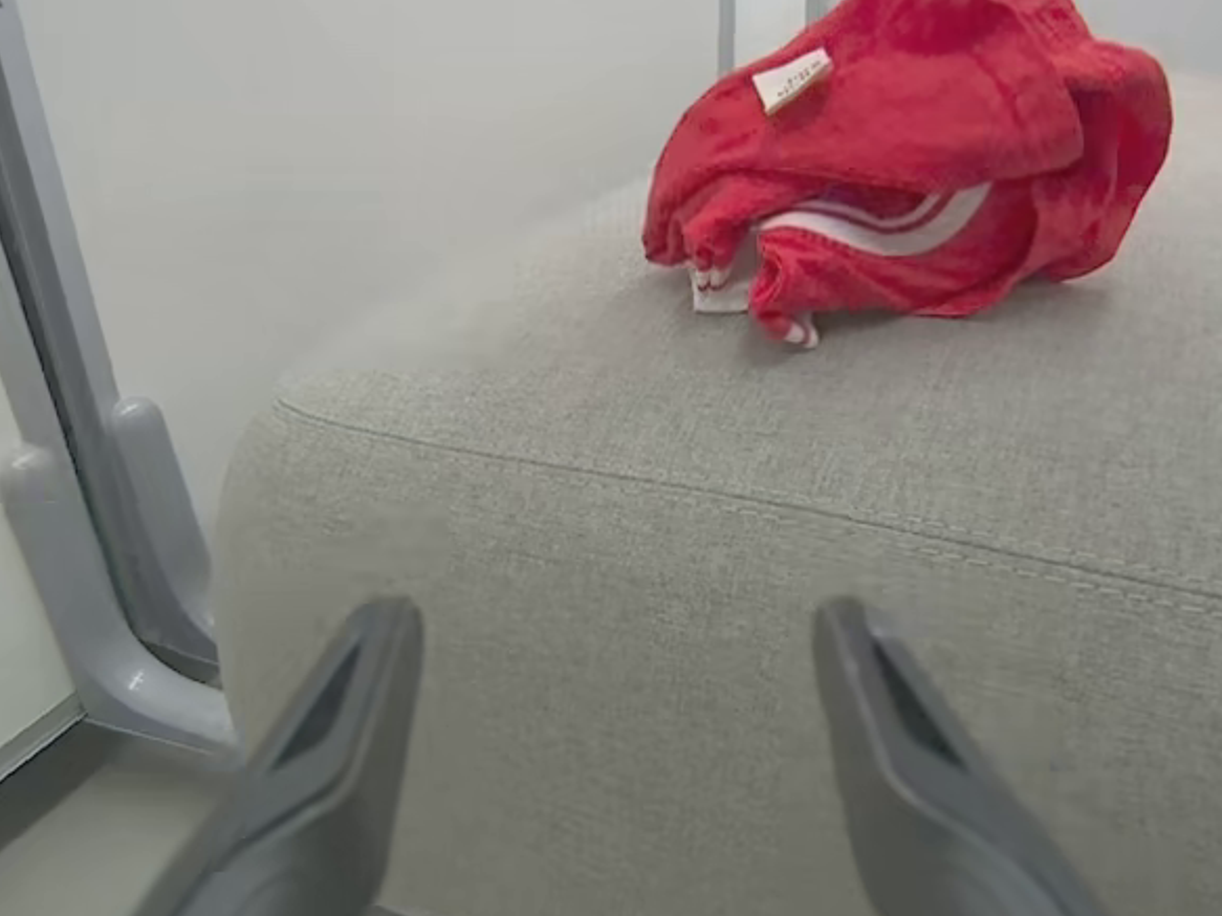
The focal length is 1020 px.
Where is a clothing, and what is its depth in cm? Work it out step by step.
Location: (942, 128)
Edges: (739, 305), (1091, 33)
Span in pixels = √((1091 - 739)² + (305 - 33)²) = 445 px
Actual span ≈ 14.2 cm
Distance = focal length × actual span / span in pixels = 1020 × 14.2 / 445 = 32.5 cm
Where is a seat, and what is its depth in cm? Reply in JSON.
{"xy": [1193, 525], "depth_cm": 27.3}
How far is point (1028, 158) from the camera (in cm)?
32.2
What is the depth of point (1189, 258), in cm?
39.0
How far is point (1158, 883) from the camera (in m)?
0.271
